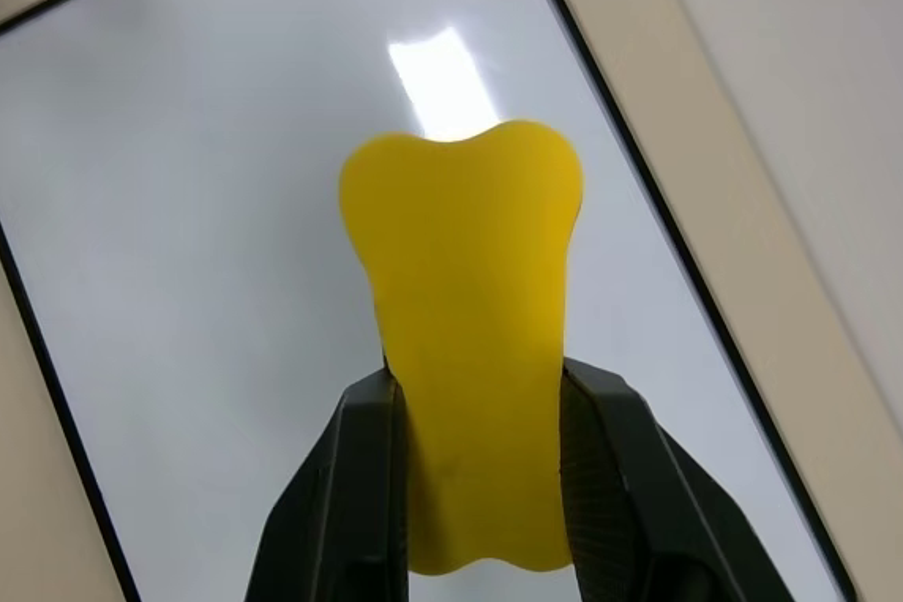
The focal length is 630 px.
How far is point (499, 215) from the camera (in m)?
0.09
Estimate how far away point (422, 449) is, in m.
0.09
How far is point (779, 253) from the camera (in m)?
0.20
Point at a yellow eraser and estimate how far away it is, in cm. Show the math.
Location: (463, 266)
Edges: (459, 141), (471, 561)
Size in pixels = √((471 - 459)² + (561 - 141)²) = 420 px
Real size ≈ 6.4 cm
Distance from the camera = focal length × real size / size in pixels = 630 × 6.4 / 420 = 9.6 cm
